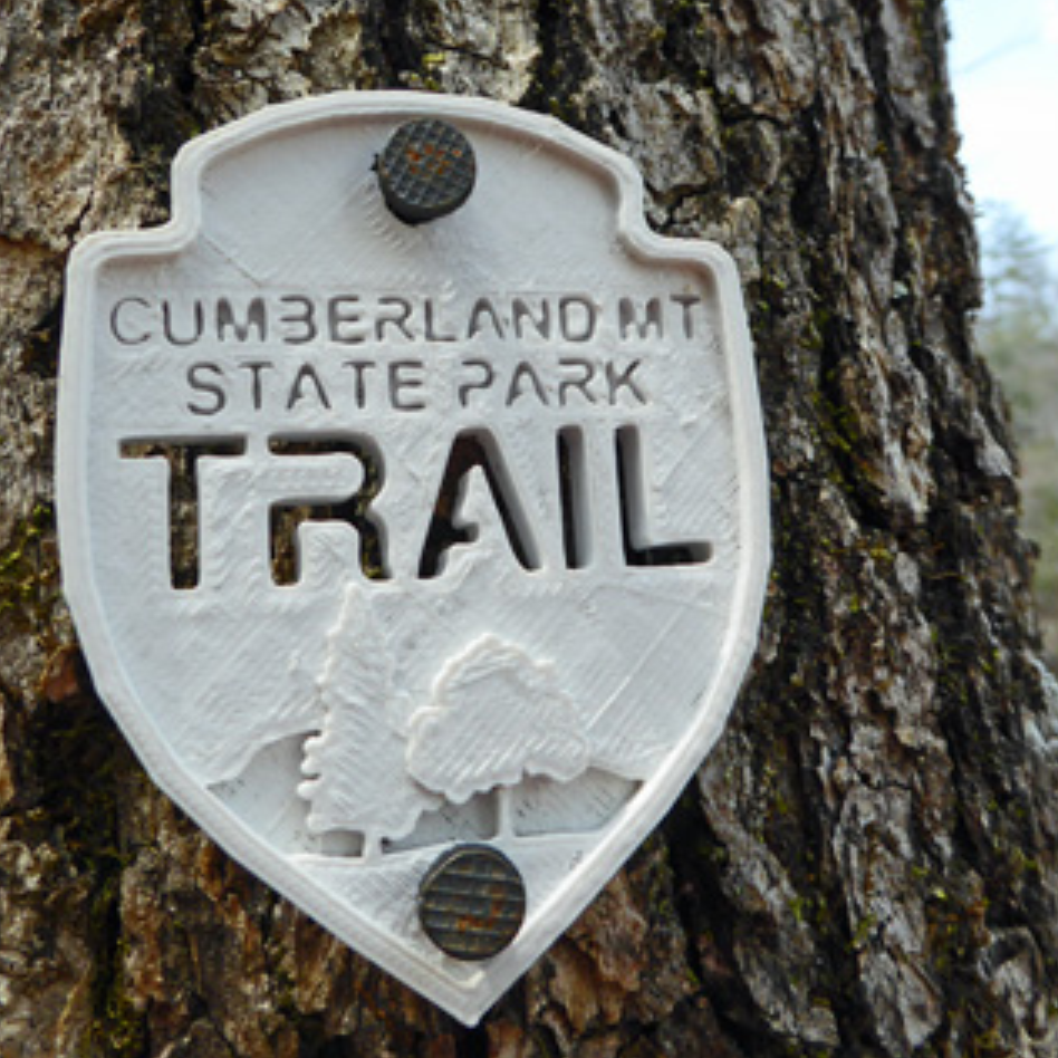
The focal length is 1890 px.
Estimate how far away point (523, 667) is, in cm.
19.8
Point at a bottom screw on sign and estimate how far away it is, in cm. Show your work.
Position in the image: (473, 902)
Edge pixels: (463, 955), (483, 848)
Span in the image = √((483 − 463)² + (955 − 848)²) = 109 px
Actual span ≈ 1.1 cm
Depth = focal length × actual span ÷ span in the image = 1890 × 1.1 ÷ 109 = 19.1 cm
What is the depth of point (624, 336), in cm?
21.0
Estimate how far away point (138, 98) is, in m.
0.21
